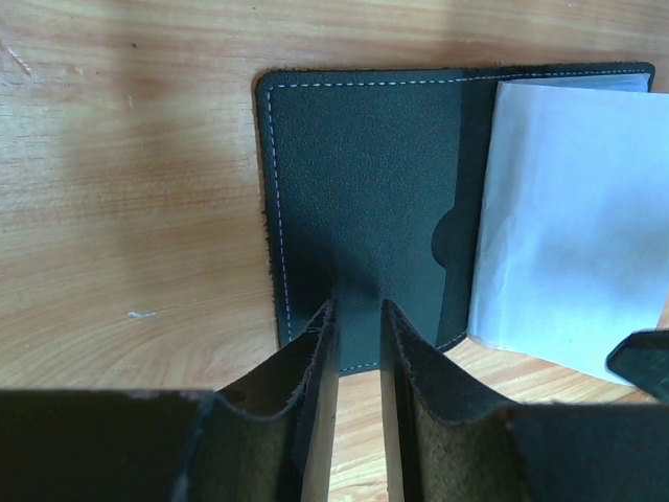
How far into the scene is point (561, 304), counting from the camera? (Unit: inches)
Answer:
6.1 inches
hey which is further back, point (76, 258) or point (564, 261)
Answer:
point (564, 261)
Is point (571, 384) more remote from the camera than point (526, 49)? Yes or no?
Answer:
yes
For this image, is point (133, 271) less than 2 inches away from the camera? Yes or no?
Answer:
no
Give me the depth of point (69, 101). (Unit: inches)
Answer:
4.1 inches
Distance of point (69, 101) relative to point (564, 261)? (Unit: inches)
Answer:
5.9 inches
